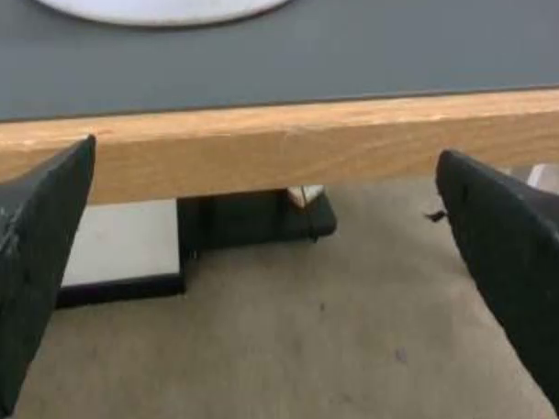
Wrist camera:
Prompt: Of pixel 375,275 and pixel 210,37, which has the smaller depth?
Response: pixel 210,37

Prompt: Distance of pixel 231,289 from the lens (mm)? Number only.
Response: 1139

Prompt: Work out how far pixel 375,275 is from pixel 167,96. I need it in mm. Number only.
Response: 1091

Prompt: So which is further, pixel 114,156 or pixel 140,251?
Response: pixel 140,251

